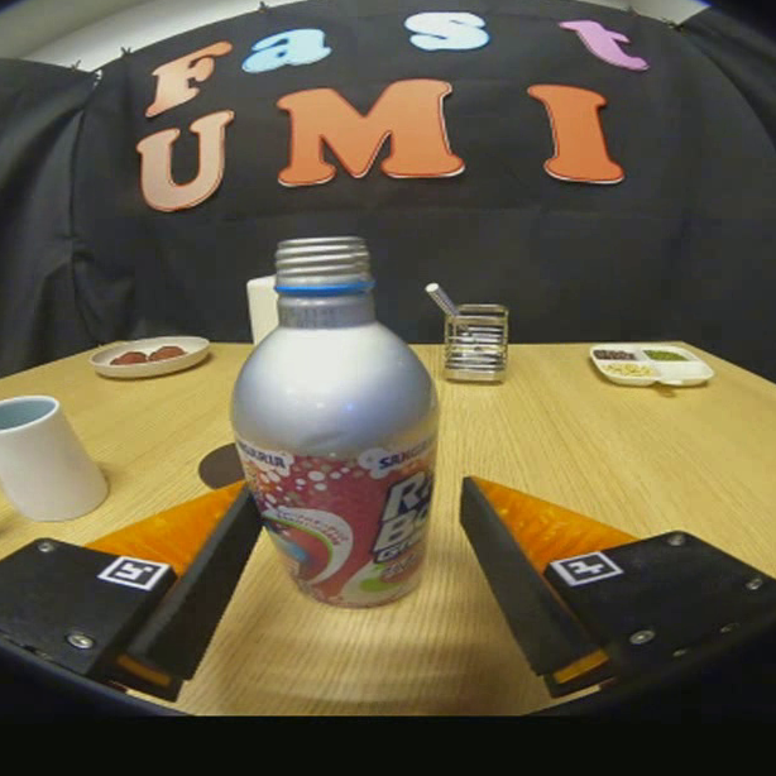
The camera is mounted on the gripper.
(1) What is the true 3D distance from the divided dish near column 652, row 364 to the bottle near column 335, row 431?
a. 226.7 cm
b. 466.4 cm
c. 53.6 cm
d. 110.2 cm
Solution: c
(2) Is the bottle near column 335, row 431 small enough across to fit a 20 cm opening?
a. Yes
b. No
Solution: a
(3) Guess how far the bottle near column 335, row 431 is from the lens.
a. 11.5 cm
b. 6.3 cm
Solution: a
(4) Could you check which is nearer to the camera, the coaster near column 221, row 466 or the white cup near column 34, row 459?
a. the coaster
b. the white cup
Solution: b
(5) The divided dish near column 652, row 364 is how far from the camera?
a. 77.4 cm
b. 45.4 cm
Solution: b
